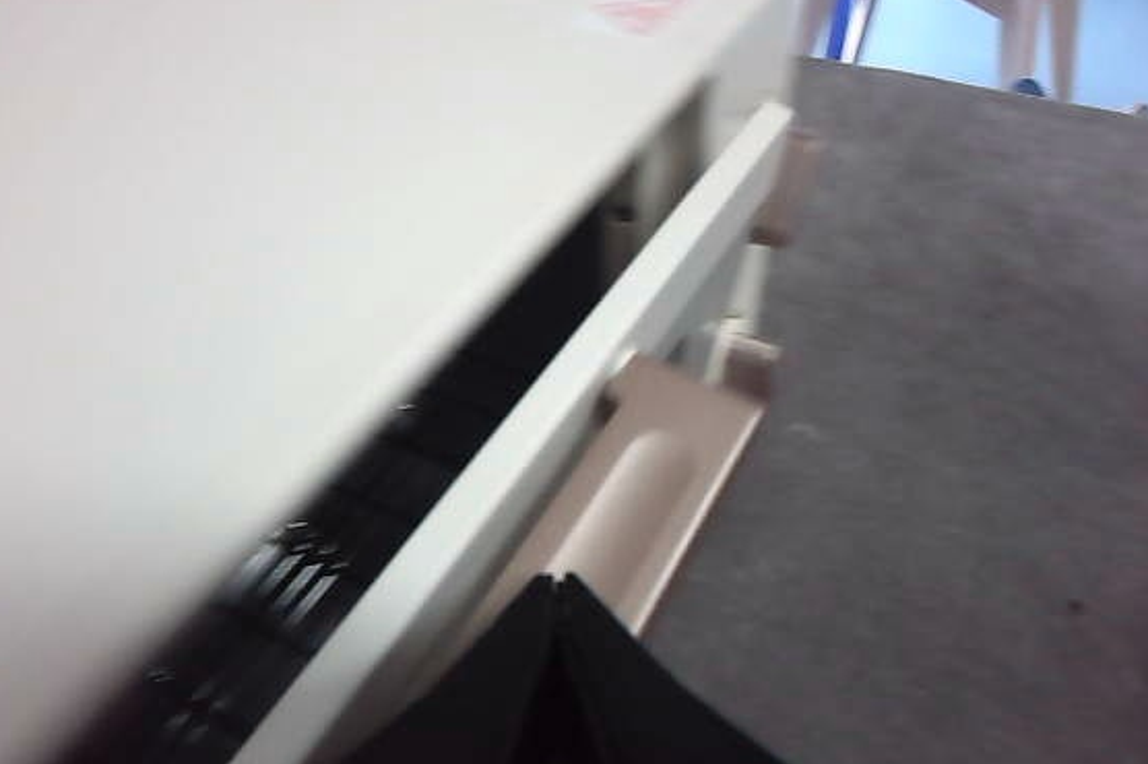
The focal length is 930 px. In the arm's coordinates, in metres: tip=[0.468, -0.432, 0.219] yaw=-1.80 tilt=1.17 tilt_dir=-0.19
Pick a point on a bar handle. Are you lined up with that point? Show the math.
Bar handle: pixel (674, 482)
Spot straight below the gripper: (562, 643)
Error right in the image ≈ 0.018 m
Error up in the image ≈ 0.033 m
Image right, in the arm's axes = (cos(yaw), sin(yaw)) = (cos(-1.80), sin(-1.80)) = (-0.227, -0.974)
Image up, in the arm's axes = (-sin(yaw), cos(yaw)) = (0.974, -0.227)
Move = error right * image right + error up * image up = 0.018 * (-0.227, -0.974) + 0.033 * (0.974, -0.227) = (0.028, -0.025) m
Goal = tip + move = (0.468, -0.432) + (0.028, -0.025) = (0.496, -0.457) m
Distance to move = sqrt(0.028^2 + (-0.025)^2) = 0.038 m
Lined up (within 0.02 m)? 0.038 >= 0.02, so no
